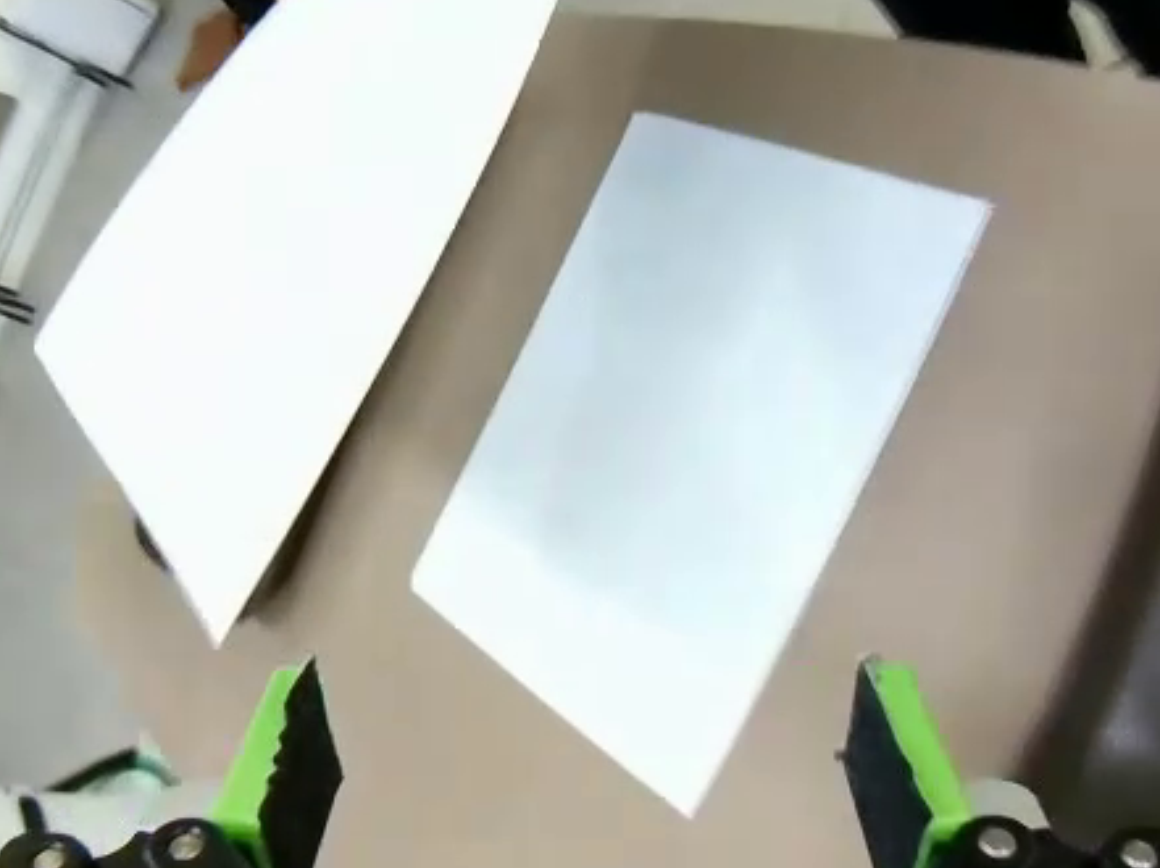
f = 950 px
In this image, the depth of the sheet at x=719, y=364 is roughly 445 mm.
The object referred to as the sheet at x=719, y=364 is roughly 296 mm long.
